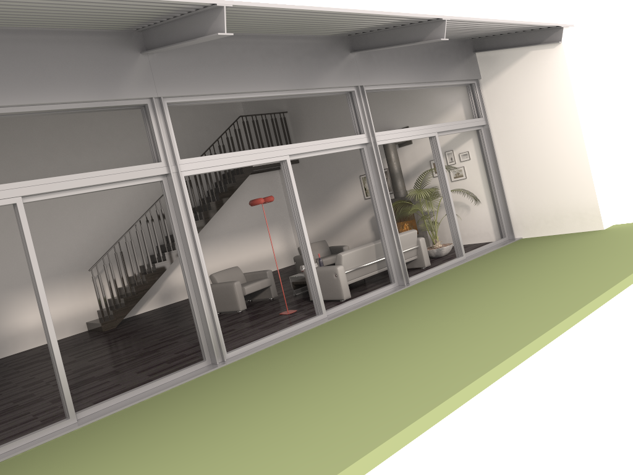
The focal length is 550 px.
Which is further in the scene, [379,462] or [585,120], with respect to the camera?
[585,120]

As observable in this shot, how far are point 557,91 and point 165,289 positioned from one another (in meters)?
9.29

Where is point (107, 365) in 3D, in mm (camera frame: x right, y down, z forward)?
(-2893, 2067, 7574)

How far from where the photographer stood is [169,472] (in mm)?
3640

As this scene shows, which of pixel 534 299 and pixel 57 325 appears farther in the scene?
pixel 57 325

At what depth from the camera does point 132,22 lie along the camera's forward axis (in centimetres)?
552

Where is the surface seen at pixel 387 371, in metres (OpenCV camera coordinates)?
(0.60, 1.31, 4.62)

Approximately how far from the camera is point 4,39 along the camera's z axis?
517cm

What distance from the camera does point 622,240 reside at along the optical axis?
7816 millimetres

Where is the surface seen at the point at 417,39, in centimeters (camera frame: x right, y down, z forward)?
(134, -233, 725)

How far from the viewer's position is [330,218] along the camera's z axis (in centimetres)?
1418

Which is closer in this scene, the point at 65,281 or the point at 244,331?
the point at 244,331

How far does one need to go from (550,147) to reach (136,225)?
8.32 meters

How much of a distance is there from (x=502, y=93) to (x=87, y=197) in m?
8.88

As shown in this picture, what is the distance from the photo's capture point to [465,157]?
424 inches

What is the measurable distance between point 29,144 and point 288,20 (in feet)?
29.1

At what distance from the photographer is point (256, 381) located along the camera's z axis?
520cm

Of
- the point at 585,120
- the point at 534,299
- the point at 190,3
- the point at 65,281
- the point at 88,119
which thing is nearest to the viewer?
the point at 190,3

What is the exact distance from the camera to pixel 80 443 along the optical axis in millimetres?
4630

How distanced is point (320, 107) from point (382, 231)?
620 centimetres

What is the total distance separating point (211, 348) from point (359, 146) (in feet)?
12.1

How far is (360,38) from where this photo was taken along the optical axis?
799 cm

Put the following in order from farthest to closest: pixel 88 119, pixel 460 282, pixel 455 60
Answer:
1. pixel 88 119
2. pixel 455 60
3. pixel 460 282
